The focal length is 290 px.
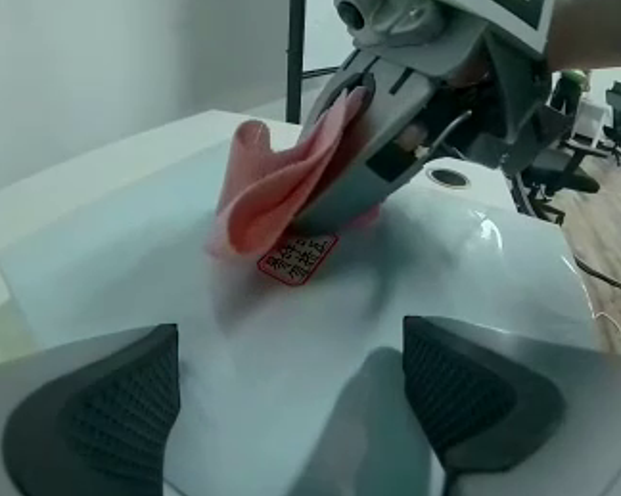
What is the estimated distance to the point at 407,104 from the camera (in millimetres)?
97

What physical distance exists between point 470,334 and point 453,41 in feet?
0.320

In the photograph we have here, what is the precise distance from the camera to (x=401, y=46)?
102 mm

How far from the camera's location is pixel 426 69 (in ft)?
0.298

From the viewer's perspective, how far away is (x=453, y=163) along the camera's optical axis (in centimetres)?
45.1

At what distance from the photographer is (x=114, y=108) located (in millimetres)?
526

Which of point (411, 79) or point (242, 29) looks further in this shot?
point (242, 29)

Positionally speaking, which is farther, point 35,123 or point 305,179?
point 35,123

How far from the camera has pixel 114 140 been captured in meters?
0.560

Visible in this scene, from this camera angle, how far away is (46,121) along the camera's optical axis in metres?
0.408

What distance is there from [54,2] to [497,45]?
0.708 meters

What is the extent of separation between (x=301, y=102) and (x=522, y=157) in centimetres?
71.2

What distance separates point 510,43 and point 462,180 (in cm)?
35.3

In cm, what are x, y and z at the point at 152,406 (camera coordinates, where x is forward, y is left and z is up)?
(6.9, 4.1, -4.5)

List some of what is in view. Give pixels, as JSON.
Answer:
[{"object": "cloth", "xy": [273, 186]}, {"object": "sheet", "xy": [250, 357]}]

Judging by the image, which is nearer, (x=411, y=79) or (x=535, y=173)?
(x=411, y=79)

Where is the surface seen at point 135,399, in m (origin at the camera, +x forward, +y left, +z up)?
(0.062, 0.042, -0.039)

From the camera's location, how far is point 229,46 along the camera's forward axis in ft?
2.422
